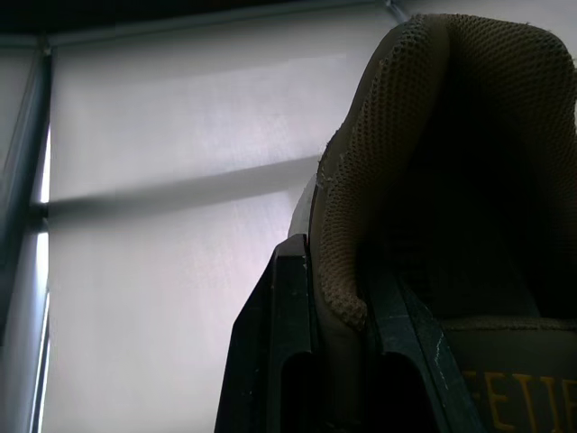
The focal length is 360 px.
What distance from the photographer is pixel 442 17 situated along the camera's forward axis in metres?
0.072

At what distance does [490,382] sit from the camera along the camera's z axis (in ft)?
0.266

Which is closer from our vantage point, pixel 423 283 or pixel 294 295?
pixel 294 295

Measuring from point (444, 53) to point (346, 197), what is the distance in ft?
0.112

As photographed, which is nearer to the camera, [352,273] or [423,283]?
[352,273]

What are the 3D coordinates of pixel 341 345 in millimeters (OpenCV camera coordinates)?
(9, 24, 66)

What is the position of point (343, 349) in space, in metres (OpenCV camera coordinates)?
(0.010, 0.025, 0.065)

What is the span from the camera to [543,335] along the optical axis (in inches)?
3.37

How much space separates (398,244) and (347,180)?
0.047 m

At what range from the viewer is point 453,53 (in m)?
0.075

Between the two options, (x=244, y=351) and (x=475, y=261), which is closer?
(x=244, y=351)

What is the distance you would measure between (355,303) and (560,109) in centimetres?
5.7

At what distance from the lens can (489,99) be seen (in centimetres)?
7.7

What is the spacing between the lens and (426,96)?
6.8cm

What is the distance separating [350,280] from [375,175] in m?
0.022

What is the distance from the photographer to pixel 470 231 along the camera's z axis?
0.362 ft

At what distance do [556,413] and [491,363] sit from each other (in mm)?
17

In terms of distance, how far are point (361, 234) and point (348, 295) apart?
0.014 metres

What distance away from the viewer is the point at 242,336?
6.4 cm

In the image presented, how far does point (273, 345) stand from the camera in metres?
0.061

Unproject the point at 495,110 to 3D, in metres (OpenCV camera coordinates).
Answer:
(0.045, -0.023, 0.078)
